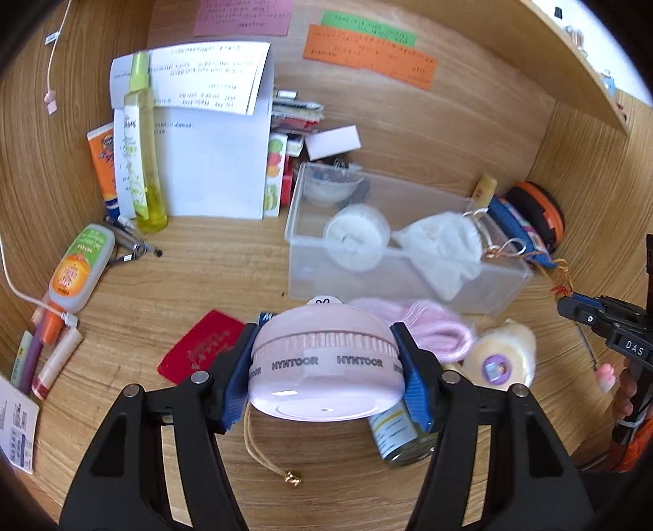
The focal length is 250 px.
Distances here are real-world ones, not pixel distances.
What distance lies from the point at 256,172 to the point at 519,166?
1.791ft

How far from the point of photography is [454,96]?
1.057ft

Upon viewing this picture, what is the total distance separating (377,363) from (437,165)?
0.45 meters

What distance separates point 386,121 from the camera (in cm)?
35.9

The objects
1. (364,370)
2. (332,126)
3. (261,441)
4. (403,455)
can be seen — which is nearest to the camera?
(364,370)

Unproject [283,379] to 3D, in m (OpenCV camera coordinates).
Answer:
(-0.013, 0.035, 0.071)

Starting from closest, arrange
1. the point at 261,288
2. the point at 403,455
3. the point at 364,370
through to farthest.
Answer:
the point at 364,370 < the point at 403,455 < the point at 261,288

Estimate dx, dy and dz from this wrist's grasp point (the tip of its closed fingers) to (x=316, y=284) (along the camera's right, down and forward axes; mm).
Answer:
(-8, -17, 84)

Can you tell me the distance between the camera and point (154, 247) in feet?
0.78

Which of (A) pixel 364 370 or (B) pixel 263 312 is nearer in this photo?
(A) pixel 364 370

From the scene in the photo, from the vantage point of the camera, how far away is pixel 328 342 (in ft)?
0.25

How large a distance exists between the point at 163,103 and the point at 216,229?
0.550ft

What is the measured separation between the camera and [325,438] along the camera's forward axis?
0.469 feet

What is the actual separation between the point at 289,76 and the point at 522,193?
48.4 cm

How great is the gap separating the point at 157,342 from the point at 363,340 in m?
0.18

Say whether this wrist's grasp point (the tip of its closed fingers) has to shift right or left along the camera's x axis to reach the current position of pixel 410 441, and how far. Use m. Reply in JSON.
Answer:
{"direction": "right", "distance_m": 0.048}

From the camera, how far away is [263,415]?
0.15m

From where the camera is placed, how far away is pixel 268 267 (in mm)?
257

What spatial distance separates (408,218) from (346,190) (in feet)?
0.34

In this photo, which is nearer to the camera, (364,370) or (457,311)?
(364,370)

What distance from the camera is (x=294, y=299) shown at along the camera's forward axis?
0.757ft

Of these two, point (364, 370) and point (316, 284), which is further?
point (316, 284)

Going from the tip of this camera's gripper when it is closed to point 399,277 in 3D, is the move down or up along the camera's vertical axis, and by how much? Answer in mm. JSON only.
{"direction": "up", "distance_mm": 23}

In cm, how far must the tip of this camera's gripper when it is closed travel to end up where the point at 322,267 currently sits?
7.5

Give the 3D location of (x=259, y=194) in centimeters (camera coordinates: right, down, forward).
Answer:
(-8.3, -8.6, 29.6)

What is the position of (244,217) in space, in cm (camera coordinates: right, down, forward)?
(-10.7, -6.1, 31.3)

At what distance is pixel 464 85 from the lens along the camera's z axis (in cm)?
30.4
